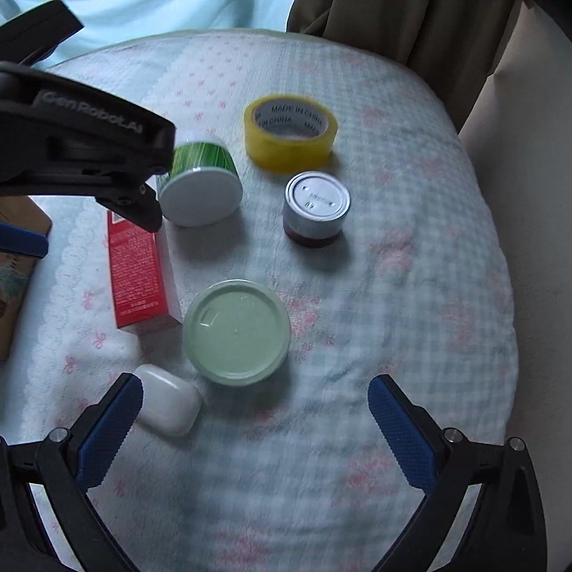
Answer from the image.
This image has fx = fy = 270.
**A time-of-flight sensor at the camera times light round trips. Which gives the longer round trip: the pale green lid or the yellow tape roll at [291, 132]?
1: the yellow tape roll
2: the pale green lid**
1

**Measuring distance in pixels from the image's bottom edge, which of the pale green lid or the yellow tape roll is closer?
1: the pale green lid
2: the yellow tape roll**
1

